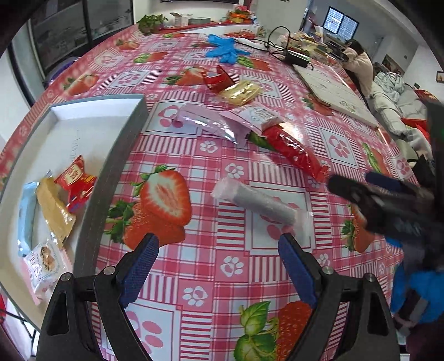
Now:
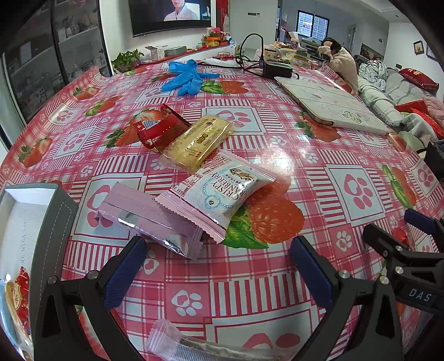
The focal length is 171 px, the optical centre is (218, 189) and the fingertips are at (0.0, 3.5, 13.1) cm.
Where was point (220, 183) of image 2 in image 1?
[258, 112]
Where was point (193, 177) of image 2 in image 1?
[242, 107]
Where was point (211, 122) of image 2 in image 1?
[249, 84]
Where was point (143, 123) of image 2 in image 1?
[207, 73]
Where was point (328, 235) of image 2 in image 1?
[315, 159]
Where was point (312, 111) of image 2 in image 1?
[316, 94]
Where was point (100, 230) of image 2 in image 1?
[171, 129]
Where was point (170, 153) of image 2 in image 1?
[224, 94]
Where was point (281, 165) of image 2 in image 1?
[290, 118]
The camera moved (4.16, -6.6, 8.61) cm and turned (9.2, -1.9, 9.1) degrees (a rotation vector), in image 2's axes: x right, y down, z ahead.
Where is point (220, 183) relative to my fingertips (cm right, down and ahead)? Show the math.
Same point in image 1: (258, 112)
Lens distortion: too large to triangulate
Estimated depth ≈ 11.7 cm
Right of the camera = (x − centre x) × depth / focal length = (220 − 218) × 11.7 / 171 = 0.1 cm
Down from the camera = (y − centre y) × depth / focal length = (183 − 189) × 11.7 / 171 = -0.4 cm
From the fingertips = (right, down, depth) − fingertips = (0.1, -0.4, 11.7) − (0.0, 3.5, 13.1) = (0.1, -3.9, -1.4) cm
Would closing now pinch that exact spot? no
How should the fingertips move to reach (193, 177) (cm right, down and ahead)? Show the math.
Same point in image 1: (242, 107)
Lens distortion: small
Corrected for the turn = (242, 107) rotated by (-9.2, 1.9, -9.1) degrees = (236, 135)
Disparity in x = 236 − 193 = 43 px
Pixels from centre = 236 − 218 = 18 px
Depth = (focal length × move right − pixels from centre × move ahead) / disparity = (171 × 4.16 − 18 × 8.61) / 43 = (711.36 − 154.98) / 43 = 556.38 / 43 = 12.9 cm
Right of the camera = (x − centre x) × depth / focal length = (193 − 218) × 12.9 / 171 = -1.9 cm
Down from the camera = (y − centre y) × depth / focal length = (177 − 189) × 12.9 / 171 = -0.9 cm
From the fingertips = (right, down, depth) − fingertips = (-1.9, -0.9, 12.9) − (0.0, 3.5, 13.1) = (-1.9, -4.4, -0.2) cm
Would closing now pinch that exact spot? no
